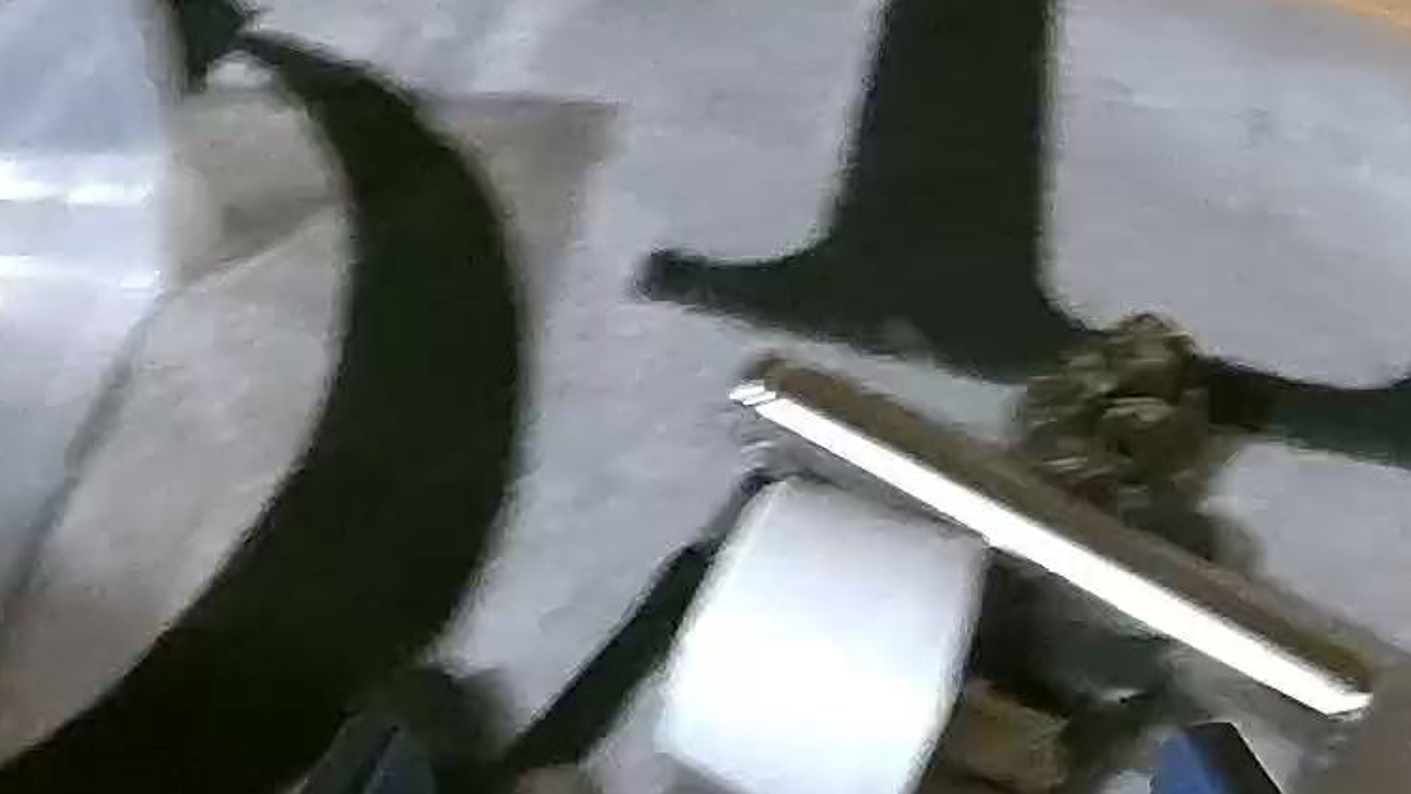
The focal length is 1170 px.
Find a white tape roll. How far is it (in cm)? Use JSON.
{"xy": [828, 672], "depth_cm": 12.8}
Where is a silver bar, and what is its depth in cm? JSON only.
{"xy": [1063, 540], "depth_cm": 15.1}
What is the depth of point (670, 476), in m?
0.179
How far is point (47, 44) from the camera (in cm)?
16.4
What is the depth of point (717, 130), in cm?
22.8
